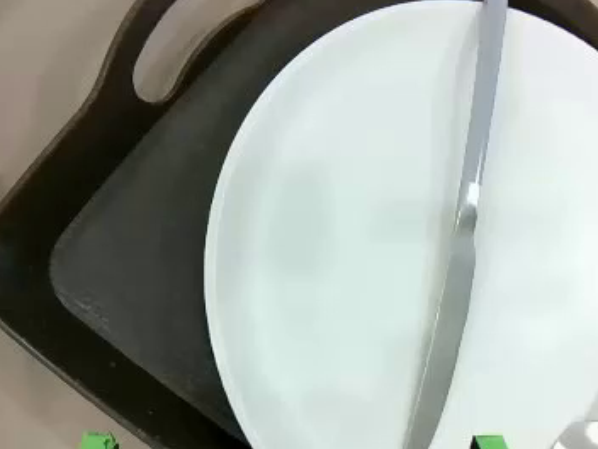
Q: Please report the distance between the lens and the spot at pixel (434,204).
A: about 0.250 m
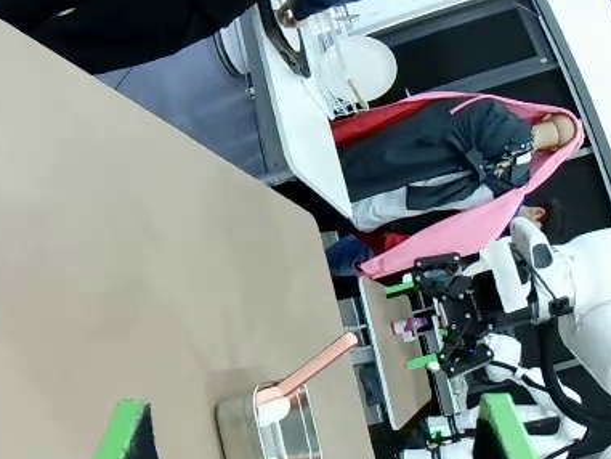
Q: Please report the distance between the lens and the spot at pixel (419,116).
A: about 2.110 m
